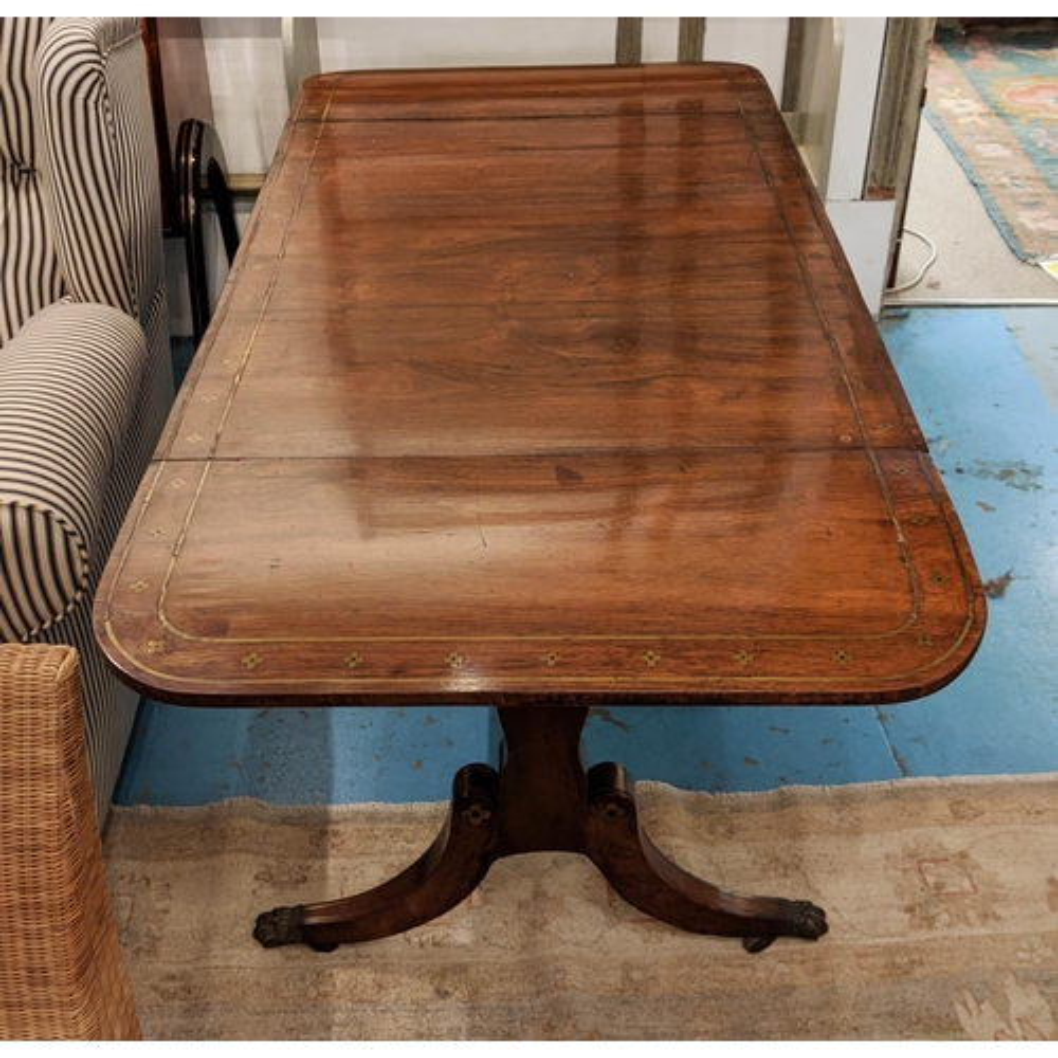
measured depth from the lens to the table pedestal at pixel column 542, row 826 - 2.16 m.
